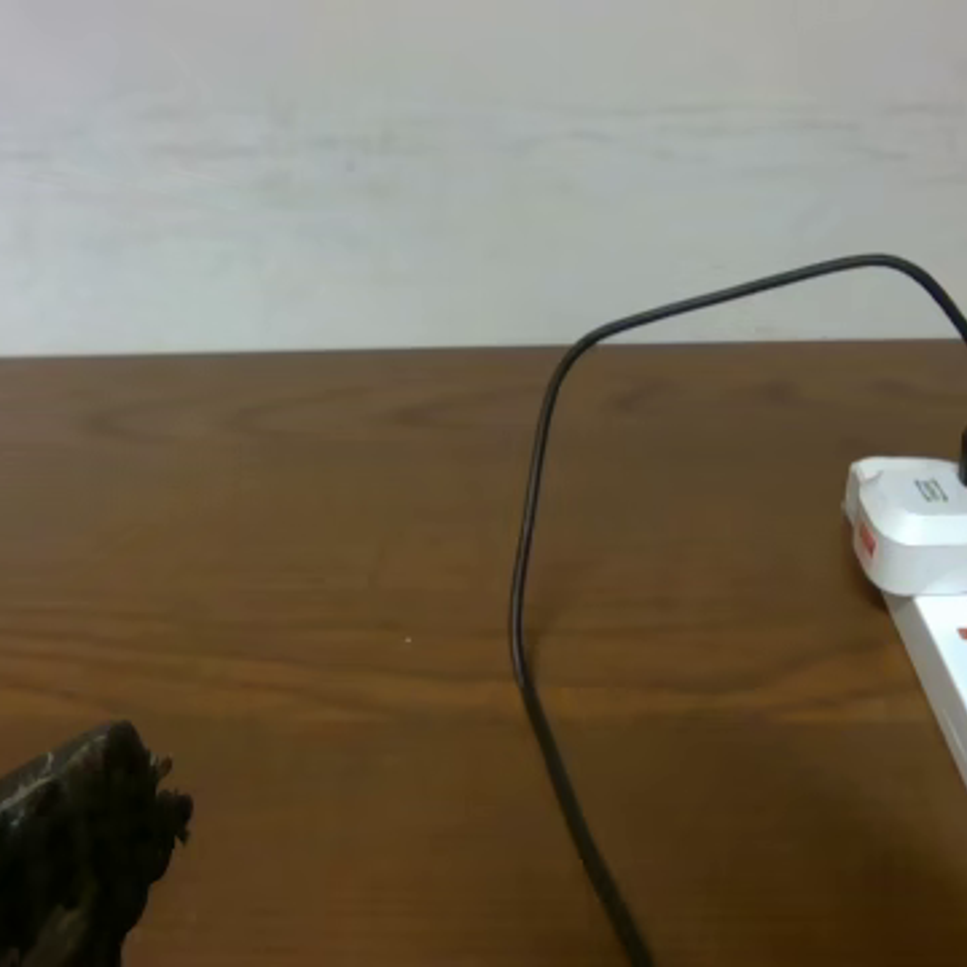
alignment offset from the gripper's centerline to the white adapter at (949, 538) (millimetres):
right: 136, down: 81
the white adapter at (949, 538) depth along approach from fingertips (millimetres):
211
